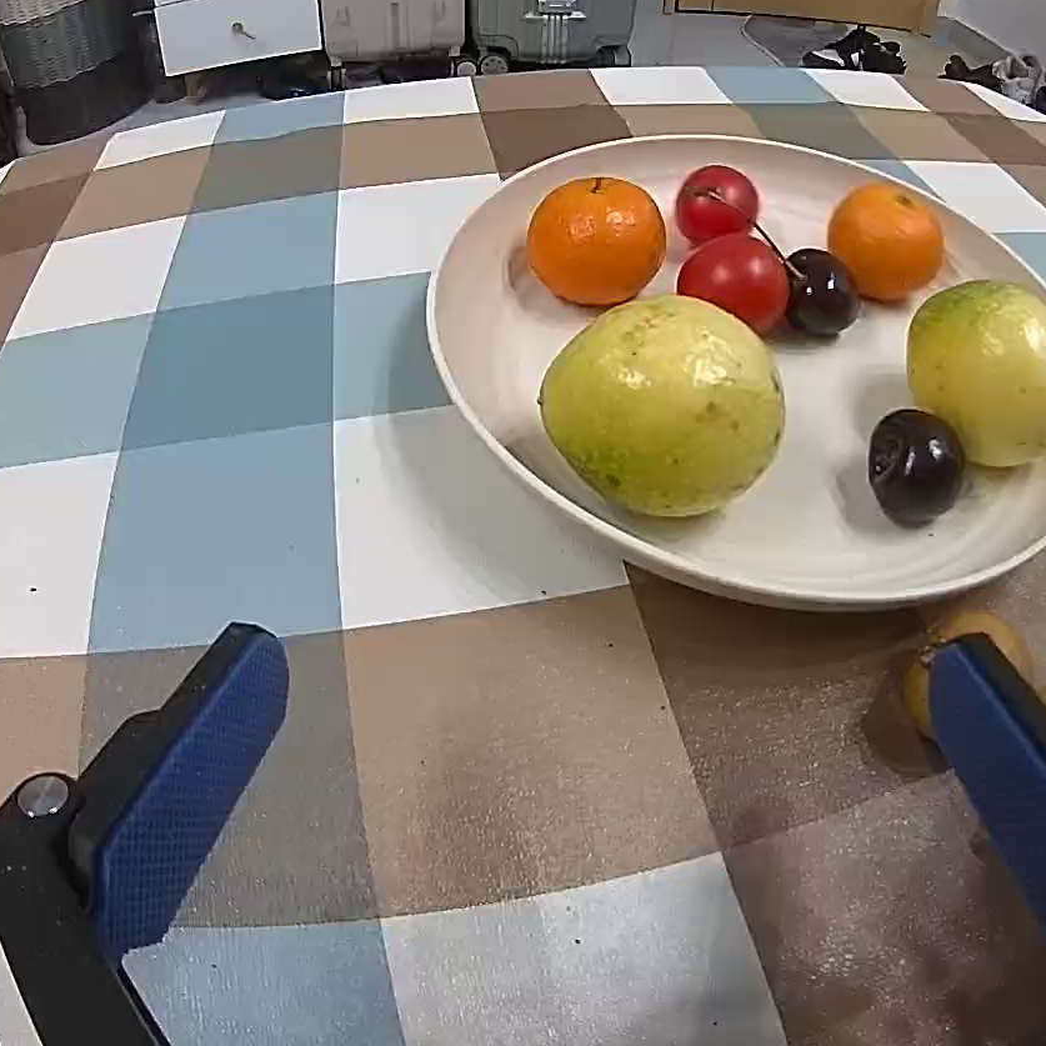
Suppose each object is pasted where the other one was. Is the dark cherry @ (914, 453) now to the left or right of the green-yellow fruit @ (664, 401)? left
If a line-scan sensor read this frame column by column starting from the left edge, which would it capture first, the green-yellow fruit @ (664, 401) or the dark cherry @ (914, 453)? the green-yellow fruit
